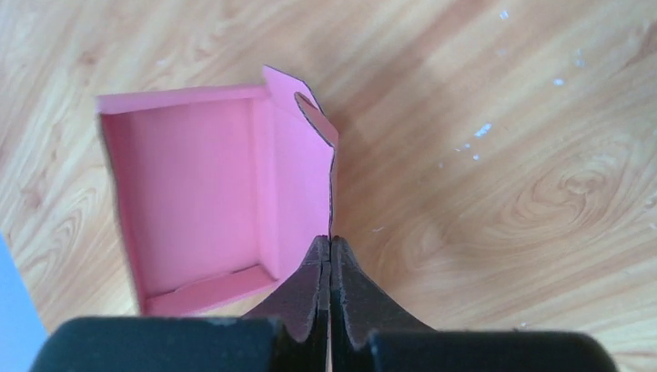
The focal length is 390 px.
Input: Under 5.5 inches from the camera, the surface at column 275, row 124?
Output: No
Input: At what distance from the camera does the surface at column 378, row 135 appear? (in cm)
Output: 22.3 centimetres
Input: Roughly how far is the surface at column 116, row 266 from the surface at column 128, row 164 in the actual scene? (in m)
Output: 0.218 metres
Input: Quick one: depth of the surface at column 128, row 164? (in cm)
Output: 19.5 centimetres
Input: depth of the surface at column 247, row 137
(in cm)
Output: 22.6 centimetres
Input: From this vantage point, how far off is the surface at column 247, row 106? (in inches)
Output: 8.6 inches
